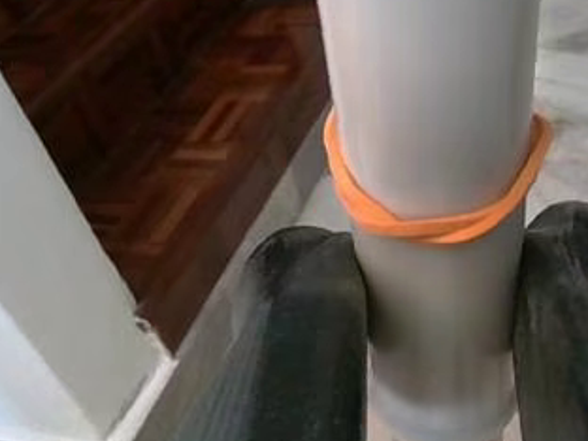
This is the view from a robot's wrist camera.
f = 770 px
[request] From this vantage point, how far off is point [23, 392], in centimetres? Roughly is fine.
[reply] 98
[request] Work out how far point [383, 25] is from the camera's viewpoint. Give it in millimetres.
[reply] 64
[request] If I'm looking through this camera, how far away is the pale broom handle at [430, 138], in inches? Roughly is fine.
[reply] 3
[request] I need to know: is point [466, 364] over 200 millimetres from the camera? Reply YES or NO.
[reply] NO.
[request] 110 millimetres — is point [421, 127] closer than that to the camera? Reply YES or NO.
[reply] YES.
